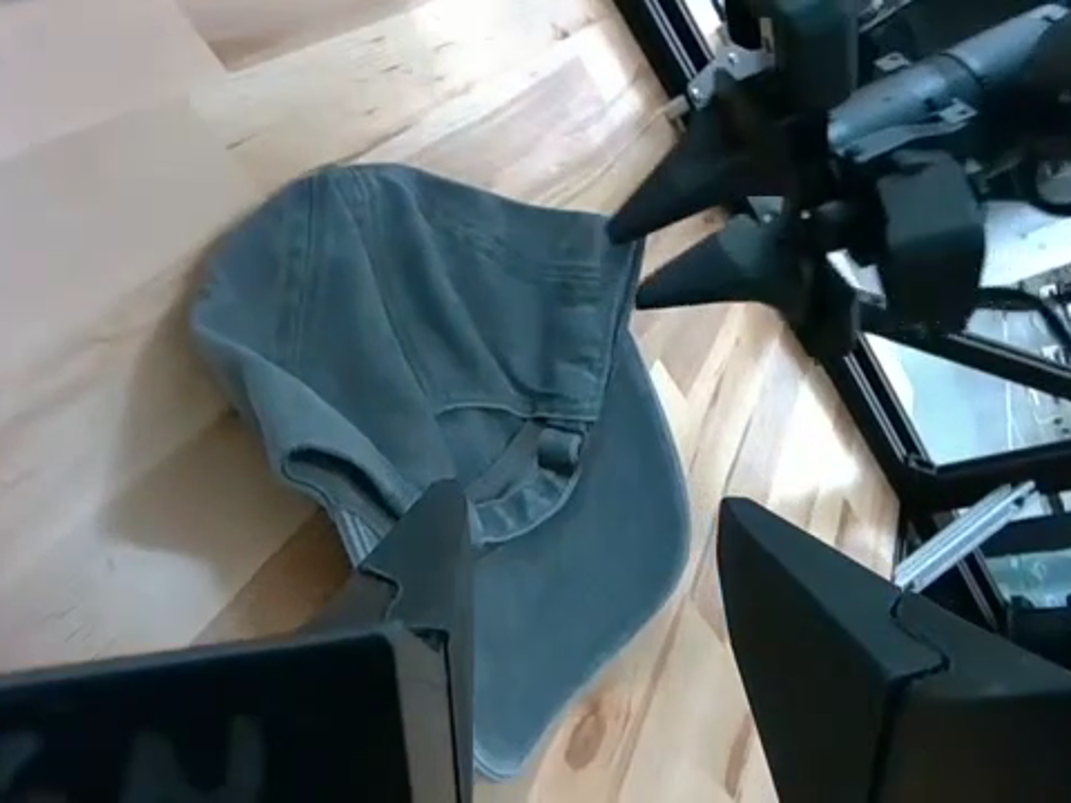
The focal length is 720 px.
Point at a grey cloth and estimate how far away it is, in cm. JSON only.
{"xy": [416, 302], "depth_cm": 29.5}
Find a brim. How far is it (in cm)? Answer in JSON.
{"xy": [574, 583], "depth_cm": 31.7}
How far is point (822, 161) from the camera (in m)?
0.290
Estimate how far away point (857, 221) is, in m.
0.305
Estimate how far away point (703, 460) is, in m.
0.462
